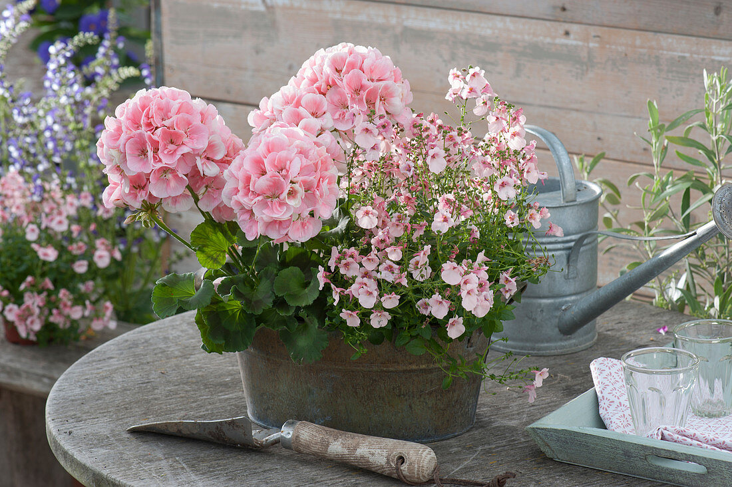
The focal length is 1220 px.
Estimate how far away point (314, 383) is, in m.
1.331
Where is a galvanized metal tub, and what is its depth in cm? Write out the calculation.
Position in the image: (360, 390)
Edge pixels: (241, 378), (476, 400)
Size in the image = √((476 - 241)² + (400 - 378)²) = 236 px
Real size ≈ 25.7 cm
Distance from the camera = focal length · real size / size in the image = 1220 · 25.7 / 236 = 132.9 cm
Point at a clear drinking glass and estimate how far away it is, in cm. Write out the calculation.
Position in the image: (659, 386)
Edge pixels: (645, 435), (665, 347)
Size in the image = √((665 - 645)² + (435 - 347)²) = 90 px
Real size ≈ 9.6 cm
Distance from the camera = focal length · real size / size in the image = 1220 · 9.6 / 90 = 130.1 cm
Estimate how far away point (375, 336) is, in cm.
128.5
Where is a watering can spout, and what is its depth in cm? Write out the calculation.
Position in the image: (630, 282)
Edge pixels: (558, 327), (717, 226)
Size in the image = √((717 - 558)² + (327 - 226)²) = 188 px
Real size ≈ 23.1 cm
Distance from the camera = focal length · real size / size in the image = 1220 · 23.1 / 188 = 149.9 cm
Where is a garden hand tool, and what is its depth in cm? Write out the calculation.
Position in the image: (312, 444)
Edge pixels: (127, 429), (434, 462)
Size in the image = √((434 - 127)² + (462 - 429)²) = 309 px
Real size ≈ 32.4 cm
Distance from the camera = focal length · real size / size in the image = 1220 · 32.4 / 309 = 127.9 cm
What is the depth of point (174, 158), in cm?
121.1
